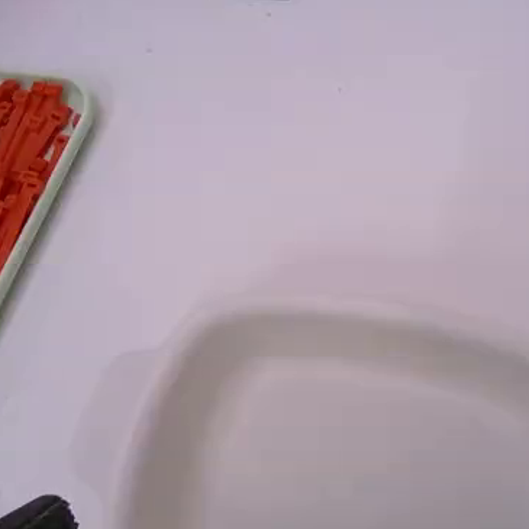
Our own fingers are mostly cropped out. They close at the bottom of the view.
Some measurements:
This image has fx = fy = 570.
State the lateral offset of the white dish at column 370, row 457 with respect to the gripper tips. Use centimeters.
Right 1.1 centimeters
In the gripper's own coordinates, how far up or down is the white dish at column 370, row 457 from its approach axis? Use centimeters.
Down 9.4 centimeters
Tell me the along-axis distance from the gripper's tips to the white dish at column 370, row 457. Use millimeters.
130 millimeters
